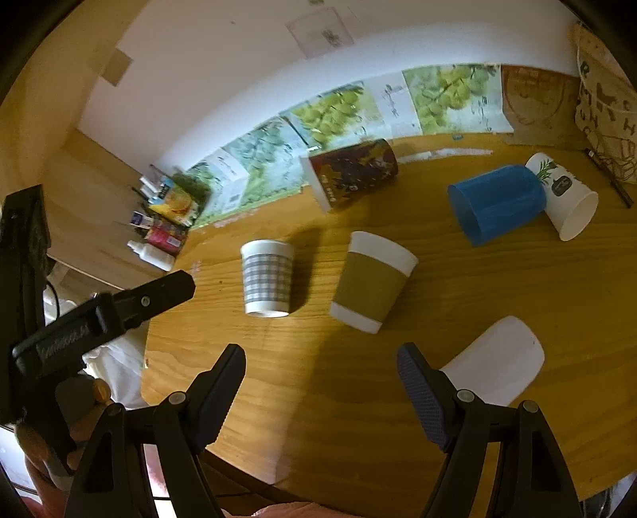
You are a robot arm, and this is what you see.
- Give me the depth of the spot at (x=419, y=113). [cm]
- 30.7 cm
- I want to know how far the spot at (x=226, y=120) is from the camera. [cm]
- 35.4 cm
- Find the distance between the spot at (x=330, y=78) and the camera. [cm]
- 27.4 cm
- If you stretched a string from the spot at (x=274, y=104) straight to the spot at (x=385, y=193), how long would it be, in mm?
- 239 mm
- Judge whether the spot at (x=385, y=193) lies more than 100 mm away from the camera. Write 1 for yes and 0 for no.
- 1
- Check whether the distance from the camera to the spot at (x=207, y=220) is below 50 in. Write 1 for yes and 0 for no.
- 1
